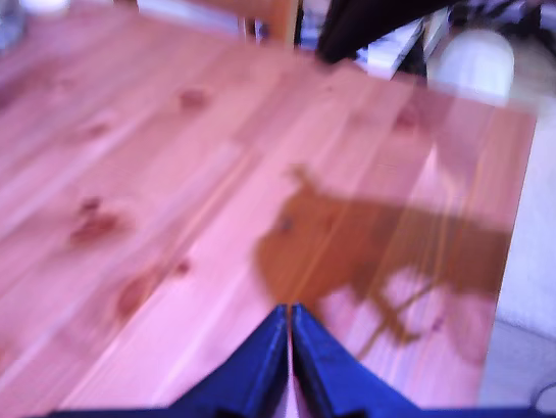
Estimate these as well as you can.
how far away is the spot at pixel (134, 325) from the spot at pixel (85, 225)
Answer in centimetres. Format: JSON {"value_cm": 10.9}
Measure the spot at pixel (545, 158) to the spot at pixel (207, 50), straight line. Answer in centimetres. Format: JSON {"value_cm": 119.9}
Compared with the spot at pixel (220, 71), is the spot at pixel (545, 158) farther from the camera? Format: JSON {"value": true}
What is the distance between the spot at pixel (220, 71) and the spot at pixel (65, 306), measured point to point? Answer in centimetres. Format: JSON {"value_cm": 33.2}
